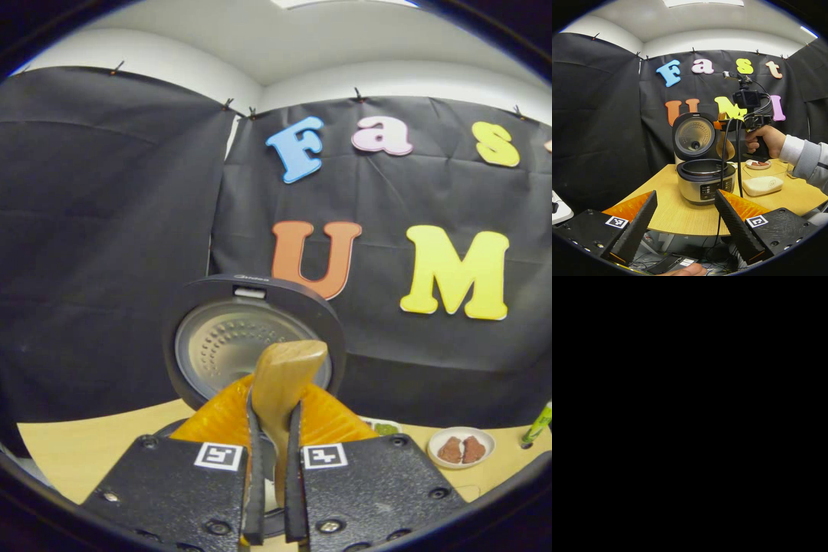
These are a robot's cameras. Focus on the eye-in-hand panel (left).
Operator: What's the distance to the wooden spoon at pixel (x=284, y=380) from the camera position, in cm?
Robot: Roughly 9.8 cm
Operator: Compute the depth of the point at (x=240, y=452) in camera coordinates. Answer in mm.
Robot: Roughly 59 mm
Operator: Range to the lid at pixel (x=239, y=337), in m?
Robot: Roughly 0.233 m
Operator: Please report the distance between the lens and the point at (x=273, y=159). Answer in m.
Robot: Roughly 0.890 m
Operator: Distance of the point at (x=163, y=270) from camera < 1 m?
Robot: Yep
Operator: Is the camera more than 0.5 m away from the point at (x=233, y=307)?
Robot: Nope
